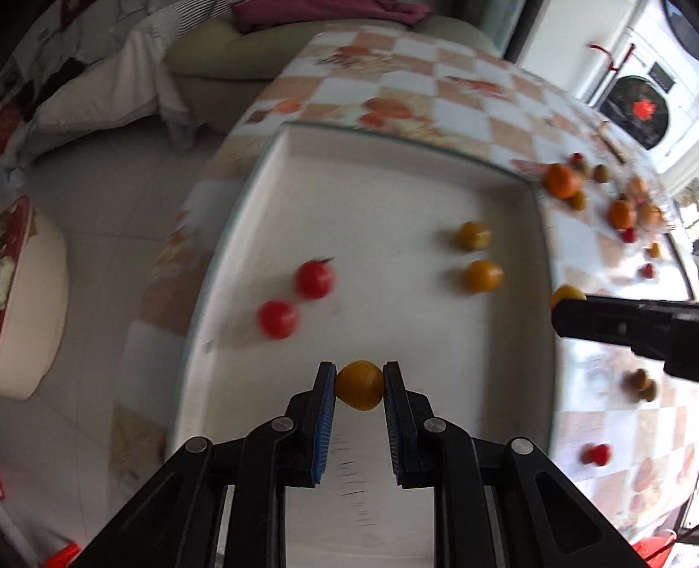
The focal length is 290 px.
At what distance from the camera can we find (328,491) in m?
0.13

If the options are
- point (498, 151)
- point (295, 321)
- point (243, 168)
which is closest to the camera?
point (295, 321)

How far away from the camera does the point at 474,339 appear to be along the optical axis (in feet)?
0.55

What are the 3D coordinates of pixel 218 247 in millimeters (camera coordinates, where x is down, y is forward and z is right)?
(-21, 151, -75)

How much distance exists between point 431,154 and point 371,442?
0.20 m

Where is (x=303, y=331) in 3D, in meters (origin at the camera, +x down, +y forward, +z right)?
(0.028, 0.164, -0.027)

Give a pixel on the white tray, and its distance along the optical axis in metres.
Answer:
(404, 185), 0.212 metres

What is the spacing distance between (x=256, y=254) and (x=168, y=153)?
1.20 metres

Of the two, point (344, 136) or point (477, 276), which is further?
point (344, 136)

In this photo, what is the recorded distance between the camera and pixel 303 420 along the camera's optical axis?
0.08 meters

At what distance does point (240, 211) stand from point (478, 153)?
22.4cm

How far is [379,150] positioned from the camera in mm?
203

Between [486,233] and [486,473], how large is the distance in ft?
0.52

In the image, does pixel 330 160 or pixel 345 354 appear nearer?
pixel 345 354

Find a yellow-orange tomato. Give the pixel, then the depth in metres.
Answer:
(360, 385), 0.108 metres

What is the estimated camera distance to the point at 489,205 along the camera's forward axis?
0.21 metres

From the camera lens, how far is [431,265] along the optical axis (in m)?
0.19

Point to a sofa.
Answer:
(246, 56)

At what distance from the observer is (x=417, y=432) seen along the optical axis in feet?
0.24

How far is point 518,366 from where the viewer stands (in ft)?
0.53
